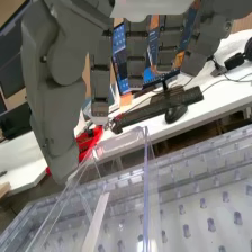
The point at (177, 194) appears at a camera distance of 21.4 cm.
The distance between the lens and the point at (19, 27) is 98.3 cm.
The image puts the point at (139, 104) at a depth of 105.8 cm.
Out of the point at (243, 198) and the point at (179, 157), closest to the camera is the point at (243, 198).
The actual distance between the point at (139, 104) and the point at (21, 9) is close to 86.0 cm.
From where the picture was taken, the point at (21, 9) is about 94.5 cm away.
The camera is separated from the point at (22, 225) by 29.2 cm.
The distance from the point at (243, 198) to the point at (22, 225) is 36.0 cm.
